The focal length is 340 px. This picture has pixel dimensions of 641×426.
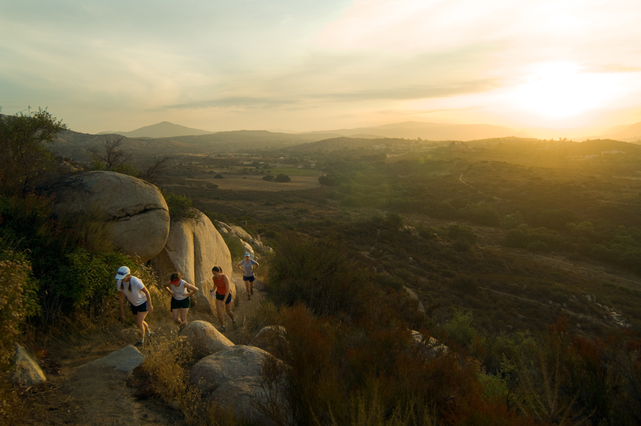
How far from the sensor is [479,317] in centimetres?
1730

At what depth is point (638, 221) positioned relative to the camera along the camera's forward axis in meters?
34.5

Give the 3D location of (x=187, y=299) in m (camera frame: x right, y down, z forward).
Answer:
(-2.85, 1.85, 7.25)

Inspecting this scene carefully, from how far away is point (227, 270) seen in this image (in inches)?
460

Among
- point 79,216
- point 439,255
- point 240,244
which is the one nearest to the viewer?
point 79,216

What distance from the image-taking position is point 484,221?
42969 millimetres

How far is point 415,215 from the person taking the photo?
4812 centimetres

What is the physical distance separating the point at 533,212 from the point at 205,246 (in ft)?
141

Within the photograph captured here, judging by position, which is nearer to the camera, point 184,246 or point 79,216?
point 79,216

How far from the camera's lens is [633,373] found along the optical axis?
3939 mm

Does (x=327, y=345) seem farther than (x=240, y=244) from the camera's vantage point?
No

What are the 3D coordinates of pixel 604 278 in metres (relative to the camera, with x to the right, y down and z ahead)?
(22.20, 5.09, 26.42)

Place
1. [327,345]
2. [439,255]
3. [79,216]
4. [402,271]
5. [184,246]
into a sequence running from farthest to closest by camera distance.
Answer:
[439,255] > [402,271] > [184,246] > [79,216] > [327,345]

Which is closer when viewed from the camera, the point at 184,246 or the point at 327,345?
the point at 327,345

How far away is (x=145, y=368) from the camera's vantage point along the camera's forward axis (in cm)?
488

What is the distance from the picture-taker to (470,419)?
2.87m

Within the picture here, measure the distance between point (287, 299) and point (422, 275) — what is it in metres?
16.7

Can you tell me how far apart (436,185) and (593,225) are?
86.3 feet

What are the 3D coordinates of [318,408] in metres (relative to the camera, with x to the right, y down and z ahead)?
(-0.02, 1.88, 3.25)

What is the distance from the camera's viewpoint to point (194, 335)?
589cm

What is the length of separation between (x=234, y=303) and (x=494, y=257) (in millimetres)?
25605

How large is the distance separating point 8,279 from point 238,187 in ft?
207

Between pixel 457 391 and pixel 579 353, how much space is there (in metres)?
2.16
